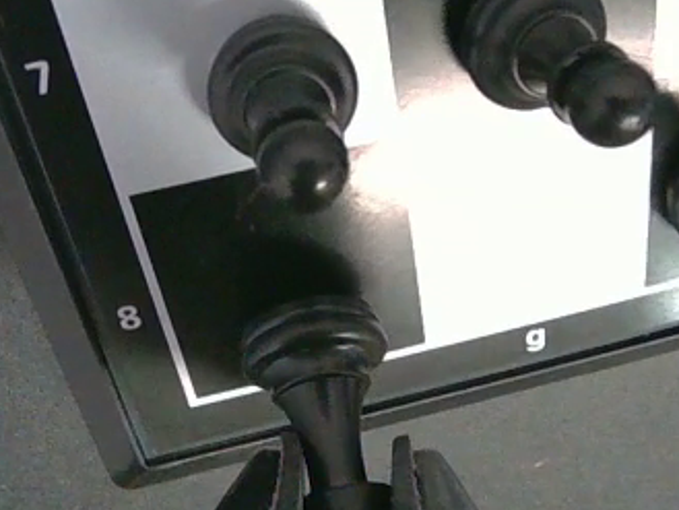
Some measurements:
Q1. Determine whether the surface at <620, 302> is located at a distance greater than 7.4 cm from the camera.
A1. Yes.

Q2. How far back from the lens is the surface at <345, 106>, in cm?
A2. 8.4 cm.

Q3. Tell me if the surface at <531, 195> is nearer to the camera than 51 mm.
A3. No.

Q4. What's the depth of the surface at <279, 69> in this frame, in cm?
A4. 7.9 cm.

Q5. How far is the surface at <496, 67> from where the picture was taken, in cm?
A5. 8.3 cm.

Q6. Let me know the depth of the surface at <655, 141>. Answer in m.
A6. 0.100 m.

